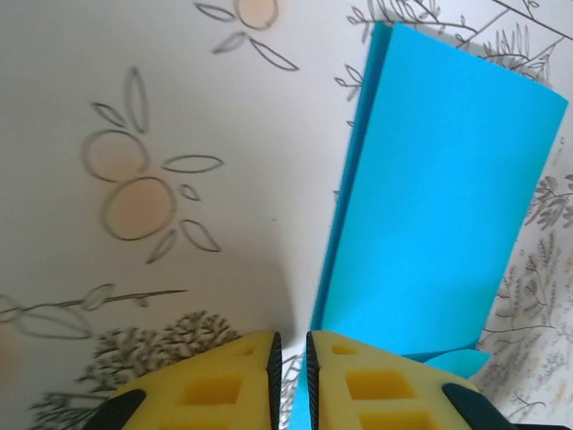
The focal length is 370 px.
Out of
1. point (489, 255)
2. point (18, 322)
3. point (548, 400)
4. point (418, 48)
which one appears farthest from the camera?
point (548, 400)

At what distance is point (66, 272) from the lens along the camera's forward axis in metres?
0.06

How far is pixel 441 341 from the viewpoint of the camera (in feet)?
0.44

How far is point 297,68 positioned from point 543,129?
110 millimetres

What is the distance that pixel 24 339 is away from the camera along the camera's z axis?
0.06 m

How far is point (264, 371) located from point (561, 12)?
14.9 cm

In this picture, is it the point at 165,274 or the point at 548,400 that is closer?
the point at 165,274

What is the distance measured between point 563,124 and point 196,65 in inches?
6.15

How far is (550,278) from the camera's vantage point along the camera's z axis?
0.20m

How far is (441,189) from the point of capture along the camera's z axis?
0.360ft

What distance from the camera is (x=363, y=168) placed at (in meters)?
0.09

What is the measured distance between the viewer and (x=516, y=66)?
119mm

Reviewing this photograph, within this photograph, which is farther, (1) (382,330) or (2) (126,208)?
(1) (382,330)

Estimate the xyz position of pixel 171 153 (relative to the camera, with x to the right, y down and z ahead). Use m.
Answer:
(-0.021, -0.011, 0.066)

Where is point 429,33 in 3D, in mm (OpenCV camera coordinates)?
(37, -46, 94)

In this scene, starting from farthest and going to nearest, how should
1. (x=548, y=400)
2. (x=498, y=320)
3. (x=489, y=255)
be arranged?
(x=548, y=400) > (x=498, y=320) > (x=489, y=255)

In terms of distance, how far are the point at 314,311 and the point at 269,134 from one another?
0.159ft

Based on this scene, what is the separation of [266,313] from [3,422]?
0.05 metres

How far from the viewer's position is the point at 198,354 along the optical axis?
0.270 ft

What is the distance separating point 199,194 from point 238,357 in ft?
0.11

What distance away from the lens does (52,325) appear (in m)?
0.06

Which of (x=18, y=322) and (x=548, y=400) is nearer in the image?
(x=18, y=322)

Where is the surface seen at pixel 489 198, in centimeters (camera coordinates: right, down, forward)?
(7.0, -0.6, 12.7)
